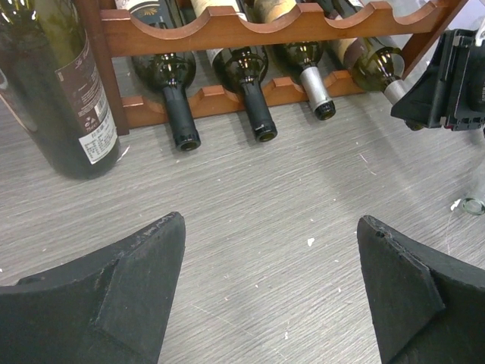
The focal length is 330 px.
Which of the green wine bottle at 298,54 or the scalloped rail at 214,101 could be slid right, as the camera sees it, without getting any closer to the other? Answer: the green wine bottle
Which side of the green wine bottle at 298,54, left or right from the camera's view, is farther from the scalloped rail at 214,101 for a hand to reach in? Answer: right
